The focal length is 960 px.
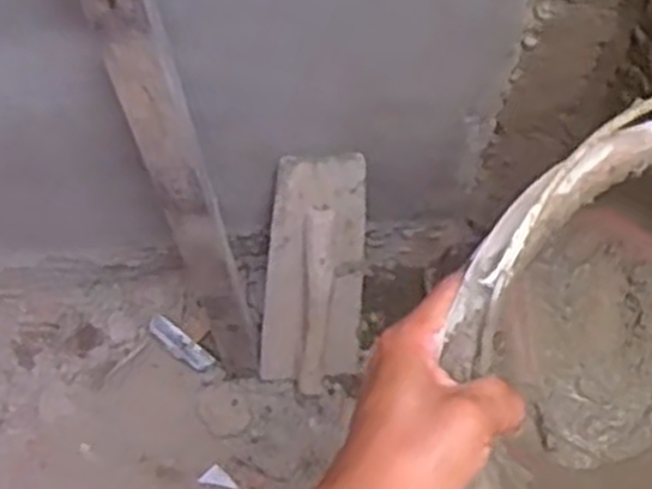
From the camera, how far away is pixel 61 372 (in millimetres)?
1475

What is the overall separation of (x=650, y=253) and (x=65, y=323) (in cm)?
108.4

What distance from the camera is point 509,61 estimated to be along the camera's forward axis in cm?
106.6

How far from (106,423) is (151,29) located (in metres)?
0.786

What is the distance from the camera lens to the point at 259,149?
1222 mm

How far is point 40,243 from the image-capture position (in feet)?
4.818

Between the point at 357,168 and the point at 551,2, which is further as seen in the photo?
the point at 357,168

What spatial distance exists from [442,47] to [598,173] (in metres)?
0.664

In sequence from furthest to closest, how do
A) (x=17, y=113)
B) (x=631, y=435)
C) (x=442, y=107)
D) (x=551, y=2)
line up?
1. (x=17, y=113)
2. (x=442, y=107)
3. (x=551, y=2)
4. (x=631, y=435)

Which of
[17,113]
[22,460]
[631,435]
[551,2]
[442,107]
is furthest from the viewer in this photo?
[22,460]

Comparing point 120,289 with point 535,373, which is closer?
point 535,373

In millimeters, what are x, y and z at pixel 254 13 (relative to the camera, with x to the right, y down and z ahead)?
(-76, -245, 1024)

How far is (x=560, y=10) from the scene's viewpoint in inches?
39.37

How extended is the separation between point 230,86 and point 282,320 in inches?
15.45

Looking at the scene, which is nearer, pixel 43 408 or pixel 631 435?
pixel 631 435

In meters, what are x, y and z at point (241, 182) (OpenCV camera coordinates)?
(-0.113, -0.082, 1.277)

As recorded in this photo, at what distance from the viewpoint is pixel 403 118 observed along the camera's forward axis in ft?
3.821

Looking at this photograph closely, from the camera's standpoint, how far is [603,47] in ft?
3.438

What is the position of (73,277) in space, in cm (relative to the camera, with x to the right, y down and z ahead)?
(-39.2, 5.1, 147.7)

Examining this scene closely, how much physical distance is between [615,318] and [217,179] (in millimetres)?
761

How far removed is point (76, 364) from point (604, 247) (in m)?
1.065

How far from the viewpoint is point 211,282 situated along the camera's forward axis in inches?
48.49

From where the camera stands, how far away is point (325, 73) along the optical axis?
111.3 centimetres
